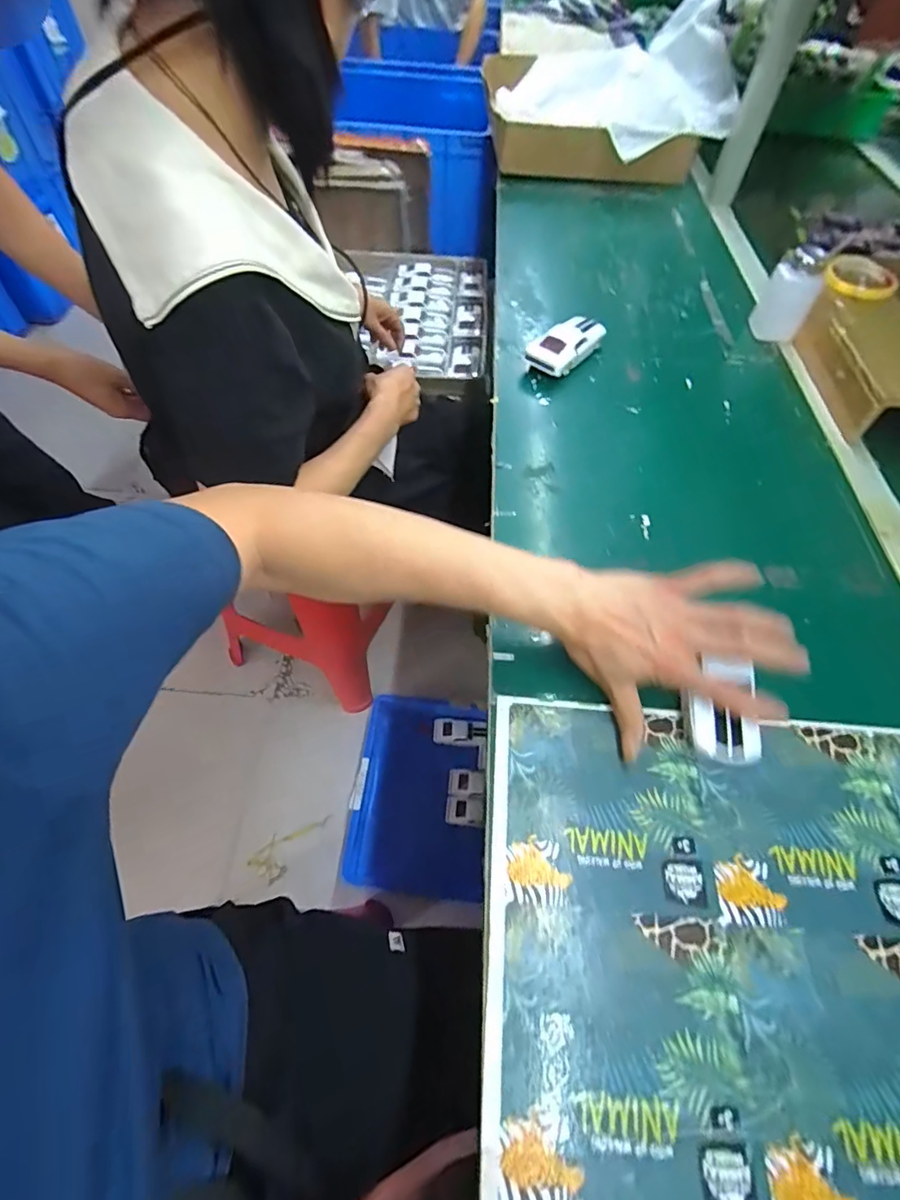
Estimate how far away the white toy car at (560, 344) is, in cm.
67.2
